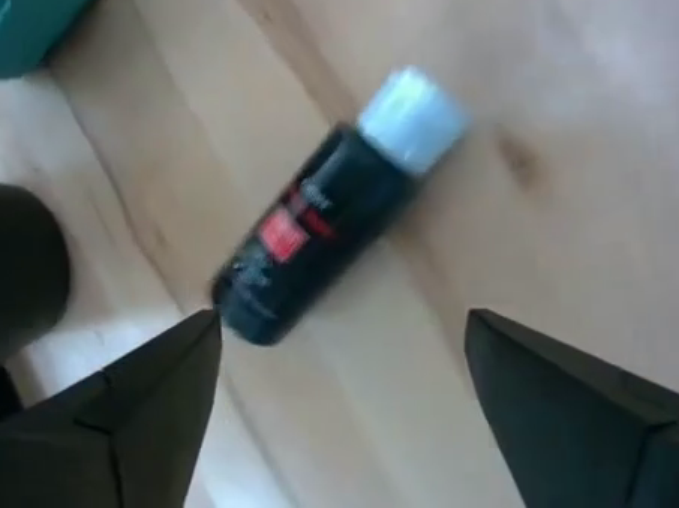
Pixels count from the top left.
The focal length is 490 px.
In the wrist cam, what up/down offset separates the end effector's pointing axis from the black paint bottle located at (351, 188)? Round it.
Target offset 1 inch up.
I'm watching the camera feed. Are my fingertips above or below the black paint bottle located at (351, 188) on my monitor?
The fingertips appear below the black paint bottle located at (351, 188) in the camera image.
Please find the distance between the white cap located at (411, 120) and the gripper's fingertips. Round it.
About 2 inches.
